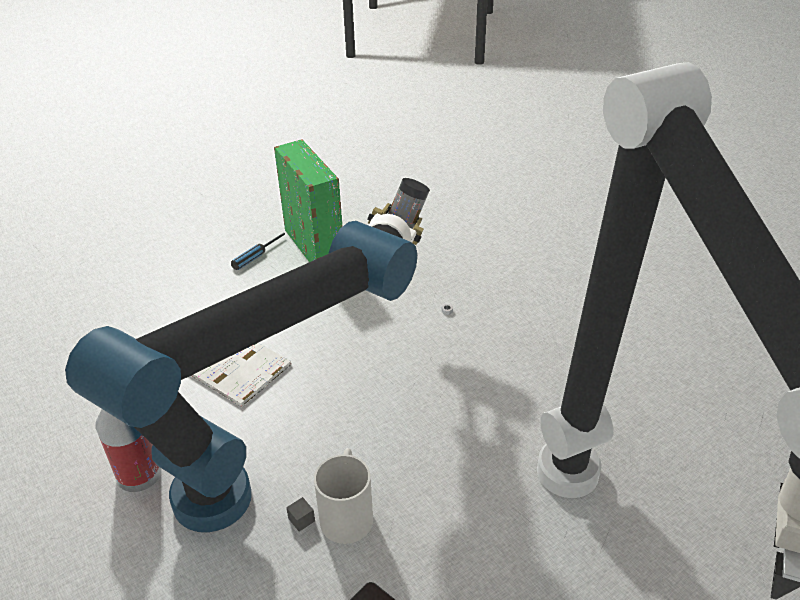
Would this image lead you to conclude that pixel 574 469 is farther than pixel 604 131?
No

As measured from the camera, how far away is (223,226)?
5.762 feet

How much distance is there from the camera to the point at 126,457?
118.1 centimetres

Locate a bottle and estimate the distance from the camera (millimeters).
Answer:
(127, 453), 1176 millimeters

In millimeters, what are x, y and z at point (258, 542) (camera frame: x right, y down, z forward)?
(-203, 347, 1164)

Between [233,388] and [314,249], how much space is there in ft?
1.139

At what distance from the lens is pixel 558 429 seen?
1142mm

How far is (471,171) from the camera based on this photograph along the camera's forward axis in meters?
1.908

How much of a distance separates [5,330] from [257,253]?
0.491m

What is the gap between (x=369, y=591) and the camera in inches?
43.09

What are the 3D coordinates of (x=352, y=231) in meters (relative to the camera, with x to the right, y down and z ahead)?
(-0.068, -0.097, 1.156)

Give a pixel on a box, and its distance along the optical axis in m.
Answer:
(308, 198), 1.517 m

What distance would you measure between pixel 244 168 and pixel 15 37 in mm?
1156

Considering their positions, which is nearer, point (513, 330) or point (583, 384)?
point (583, 384)

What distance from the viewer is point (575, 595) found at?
3.590 ft

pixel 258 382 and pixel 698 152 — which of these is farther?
pixel 258 382

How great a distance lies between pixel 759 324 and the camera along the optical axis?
2.376 feet

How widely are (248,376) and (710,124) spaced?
136.6 centimetres

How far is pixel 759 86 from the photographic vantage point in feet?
7.261
